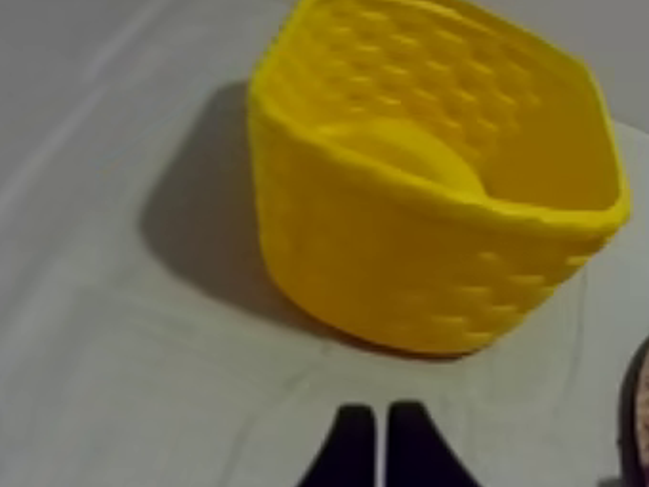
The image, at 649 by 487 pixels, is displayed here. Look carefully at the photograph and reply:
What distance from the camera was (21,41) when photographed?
0.536 m

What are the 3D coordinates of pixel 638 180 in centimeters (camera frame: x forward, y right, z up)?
(60.3, 27.3, 5.8)

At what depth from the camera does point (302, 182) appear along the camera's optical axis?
32.0cm

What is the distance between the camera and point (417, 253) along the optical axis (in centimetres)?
32.1

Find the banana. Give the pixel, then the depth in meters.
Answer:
(409, 148), 0.523 meters

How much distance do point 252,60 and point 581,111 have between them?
27.0 centimetres

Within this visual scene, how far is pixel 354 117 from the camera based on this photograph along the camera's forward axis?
0.520 m

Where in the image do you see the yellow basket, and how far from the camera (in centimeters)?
(359, 283), 34.6 centimeters

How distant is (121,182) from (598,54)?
1.483ft

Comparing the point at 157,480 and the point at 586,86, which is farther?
the point at 586,86

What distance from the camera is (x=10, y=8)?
1.877 feet

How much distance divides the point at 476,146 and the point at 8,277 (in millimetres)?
327

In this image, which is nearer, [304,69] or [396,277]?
[396,277]

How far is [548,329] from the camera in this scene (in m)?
0.432

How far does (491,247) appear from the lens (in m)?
0.315

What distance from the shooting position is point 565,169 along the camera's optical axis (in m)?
0.422

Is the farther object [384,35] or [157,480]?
[384,35]

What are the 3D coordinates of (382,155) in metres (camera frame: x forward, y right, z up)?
(0.513, 0.040, 0.061)

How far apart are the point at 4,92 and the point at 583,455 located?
0.442 meters
